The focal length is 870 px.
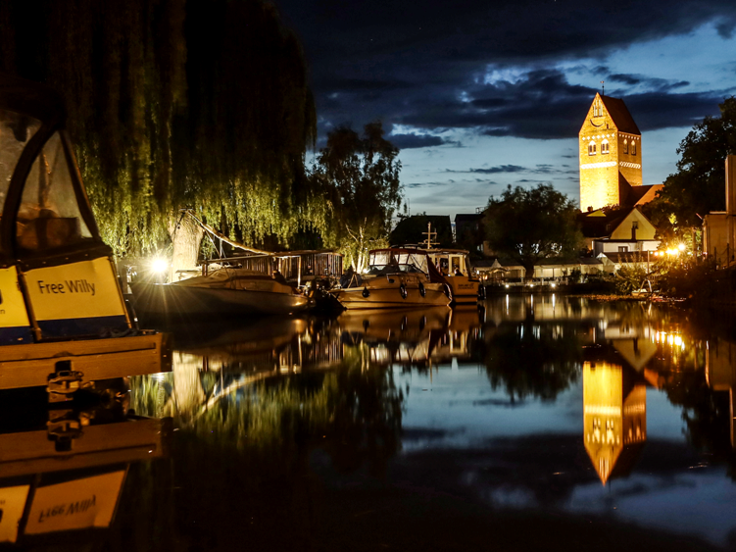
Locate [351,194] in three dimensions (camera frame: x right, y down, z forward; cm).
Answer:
(-85, -413, 4422)

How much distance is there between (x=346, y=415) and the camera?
811 centimetres

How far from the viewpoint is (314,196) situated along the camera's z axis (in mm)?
23307

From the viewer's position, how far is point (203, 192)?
19907mm

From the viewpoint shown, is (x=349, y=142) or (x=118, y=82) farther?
(x=349, y=142)

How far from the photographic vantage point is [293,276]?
39112 mm

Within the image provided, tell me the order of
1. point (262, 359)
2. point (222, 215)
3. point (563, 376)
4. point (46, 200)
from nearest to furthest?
point (46, 200) < point (563, 376) < point (262, 359) < point (222, 215)

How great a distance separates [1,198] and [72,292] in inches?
42.3

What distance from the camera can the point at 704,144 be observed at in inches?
1883

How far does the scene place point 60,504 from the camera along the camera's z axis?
493 centimetres

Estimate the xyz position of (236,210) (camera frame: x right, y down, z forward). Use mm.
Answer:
(-3236, -1617, 21456)

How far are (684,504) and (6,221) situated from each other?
6.24 metres

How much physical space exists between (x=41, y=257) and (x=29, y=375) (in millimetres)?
1144

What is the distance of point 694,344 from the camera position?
14.9 m

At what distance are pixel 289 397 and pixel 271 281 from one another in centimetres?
1551

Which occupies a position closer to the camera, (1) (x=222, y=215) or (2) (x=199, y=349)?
(2) (x=199, y=349)

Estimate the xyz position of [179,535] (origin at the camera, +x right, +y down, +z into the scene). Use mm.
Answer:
(-943, 1301, 4363)

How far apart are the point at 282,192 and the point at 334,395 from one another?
13522 mm

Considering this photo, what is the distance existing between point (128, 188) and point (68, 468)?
10.7m

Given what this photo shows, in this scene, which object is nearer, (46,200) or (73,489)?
(73,489)

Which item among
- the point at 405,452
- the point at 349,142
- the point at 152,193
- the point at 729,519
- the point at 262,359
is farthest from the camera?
the point at 349,142

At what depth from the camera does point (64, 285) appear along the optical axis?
26.9ft

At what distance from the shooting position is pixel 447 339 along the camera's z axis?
17.3 metres
